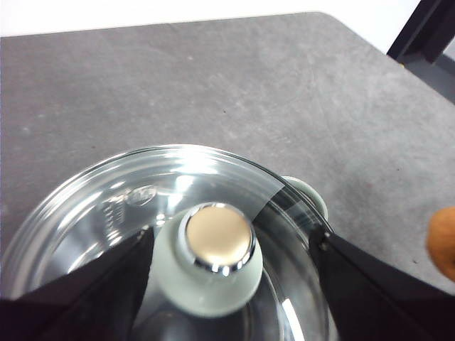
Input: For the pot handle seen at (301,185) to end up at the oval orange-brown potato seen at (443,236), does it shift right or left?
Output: right
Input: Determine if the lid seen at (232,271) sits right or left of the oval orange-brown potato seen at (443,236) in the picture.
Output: left
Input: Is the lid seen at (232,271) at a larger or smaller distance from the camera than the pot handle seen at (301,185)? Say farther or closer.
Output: closer
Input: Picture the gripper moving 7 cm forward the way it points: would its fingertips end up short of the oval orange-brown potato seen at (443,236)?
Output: yep
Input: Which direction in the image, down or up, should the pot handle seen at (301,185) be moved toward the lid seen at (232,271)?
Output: down
